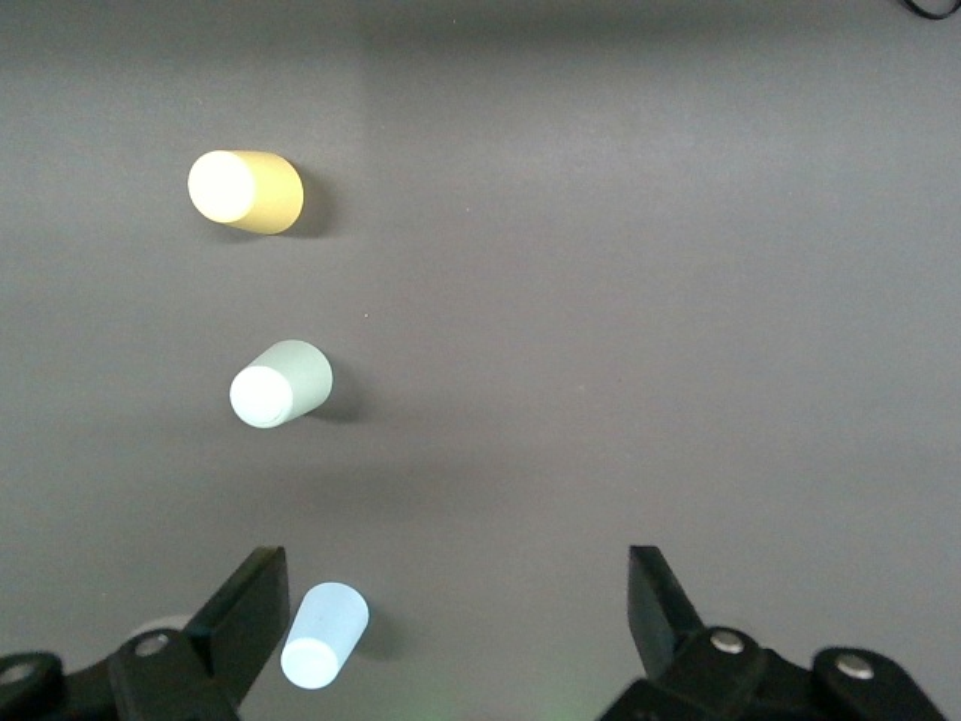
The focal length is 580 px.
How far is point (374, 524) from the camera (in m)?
0.617
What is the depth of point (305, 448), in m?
0.603
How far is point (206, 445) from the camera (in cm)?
60.7
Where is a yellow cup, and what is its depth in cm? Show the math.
Position in the image: (242, 188)
Opposite edges: (189, 192), (302, 192)
Apparent size = 302 - 189 = 113 px
Actual size ≈ 9.9 cm
Distance from the camera = focal length * actual size / apparent size = 580 * 9.9 / 113 = 50.8 cm
